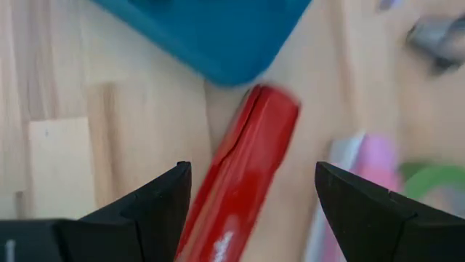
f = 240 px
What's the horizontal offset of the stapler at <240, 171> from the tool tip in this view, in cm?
Left by 0.6 centimetres
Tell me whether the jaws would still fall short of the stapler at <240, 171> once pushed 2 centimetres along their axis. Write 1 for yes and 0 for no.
1
